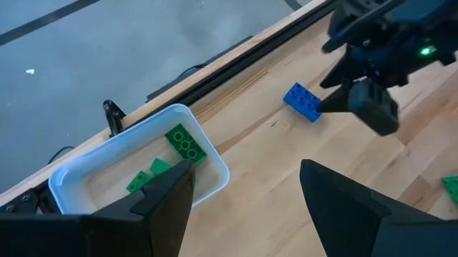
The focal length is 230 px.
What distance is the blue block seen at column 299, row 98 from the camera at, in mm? 377 mm
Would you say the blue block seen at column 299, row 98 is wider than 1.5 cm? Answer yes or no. yes
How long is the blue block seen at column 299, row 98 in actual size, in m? 0.063 m
